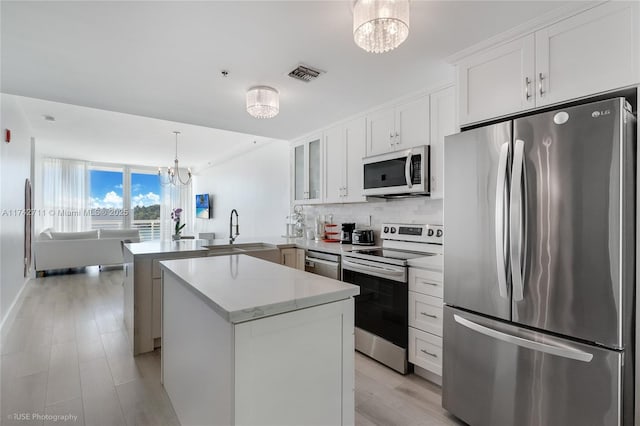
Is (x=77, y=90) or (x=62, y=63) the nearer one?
(x=62, y=63)

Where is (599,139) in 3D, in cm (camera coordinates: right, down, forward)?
(118, -31, 131)

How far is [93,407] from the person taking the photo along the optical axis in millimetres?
1917

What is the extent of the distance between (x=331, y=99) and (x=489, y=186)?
169cm

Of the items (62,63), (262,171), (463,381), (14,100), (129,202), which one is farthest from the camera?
(129,202)

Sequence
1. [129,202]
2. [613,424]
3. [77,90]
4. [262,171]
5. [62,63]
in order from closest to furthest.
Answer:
1. [613,424]
2. [62,63]
3. [77,90]
4. [262,171]
5. [129,202]

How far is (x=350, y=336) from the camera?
128 cm

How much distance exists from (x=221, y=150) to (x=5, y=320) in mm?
4410

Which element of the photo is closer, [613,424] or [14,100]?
[613,424]

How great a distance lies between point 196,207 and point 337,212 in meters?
6.46

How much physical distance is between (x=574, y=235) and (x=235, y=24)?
1.99m

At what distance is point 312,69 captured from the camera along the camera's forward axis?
2.24 meters

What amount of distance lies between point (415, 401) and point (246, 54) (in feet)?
8.35

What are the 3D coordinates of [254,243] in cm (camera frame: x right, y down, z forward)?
(-73, 34, 343)

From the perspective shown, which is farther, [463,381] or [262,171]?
[262,171]

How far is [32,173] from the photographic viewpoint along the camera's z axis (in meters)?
5.73

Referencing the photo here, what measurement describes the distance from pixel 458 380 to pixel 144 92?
3.16 m

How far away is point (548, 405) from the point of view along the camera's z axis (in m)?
1.44

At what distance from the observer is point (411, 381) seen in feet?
7.48

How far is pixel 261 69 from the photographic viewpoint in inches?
88.3

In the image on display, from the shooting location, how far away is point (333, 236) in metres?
3.90

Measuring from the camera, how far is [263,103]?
2.52 m

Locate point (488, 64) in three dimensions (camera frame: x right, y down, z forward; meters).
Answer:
(1.02, -0.90, 1.87)
